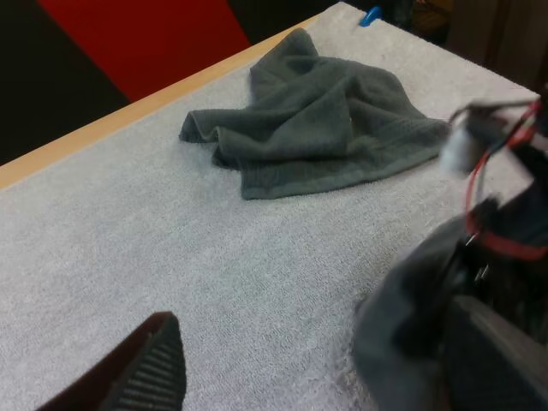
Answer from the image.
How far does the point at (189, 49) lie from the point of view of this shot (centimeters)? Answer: around 107.3 centimeters
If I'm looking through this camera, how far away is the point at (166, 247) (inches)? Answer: around 21.4 inches
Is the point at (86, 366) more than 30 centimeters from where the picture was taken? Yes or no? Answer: yes
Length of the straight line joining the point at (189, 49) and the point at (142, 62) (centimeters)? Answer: around 10.7 centimeters
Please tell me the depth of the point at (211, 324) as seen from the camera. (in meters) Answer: around 0.483 meters
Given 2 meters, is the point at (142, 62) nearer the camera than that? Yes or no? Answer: yes
